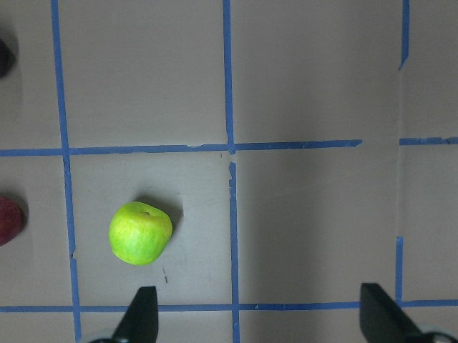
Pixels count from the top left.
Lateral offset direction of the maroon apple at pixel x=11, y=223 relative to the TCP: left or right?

left

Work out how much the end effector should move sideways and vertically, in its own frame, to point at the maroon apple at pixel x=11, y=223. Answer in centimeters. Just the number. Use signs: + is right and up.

(-31.7, -4.6)

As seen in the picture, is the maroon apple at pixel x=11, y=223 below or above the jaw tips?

above

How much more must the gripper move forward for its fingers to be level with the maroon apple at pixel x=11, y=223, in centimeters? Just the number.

29.0

